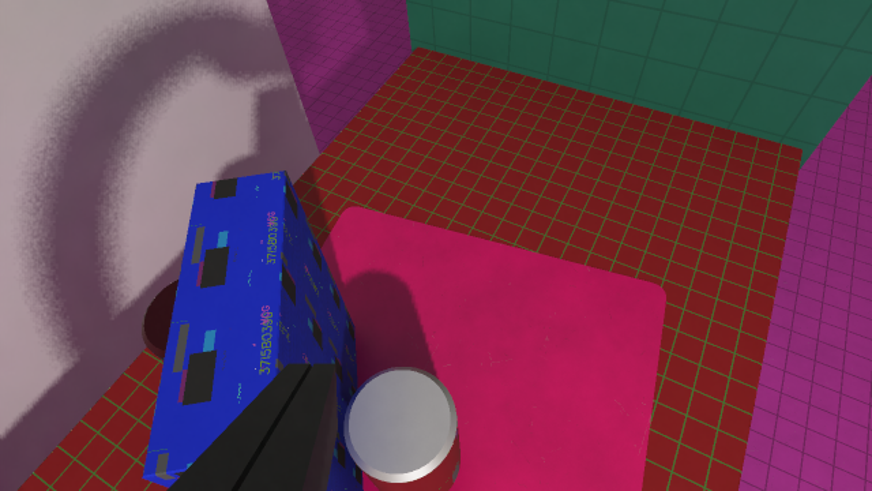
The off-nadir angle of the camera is 35 deg.
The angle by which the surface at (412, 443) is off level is 0 deg.
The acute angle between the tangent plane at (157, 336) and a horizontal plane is 1 deg.
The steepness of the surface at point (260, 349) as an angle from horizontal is 0 deg.
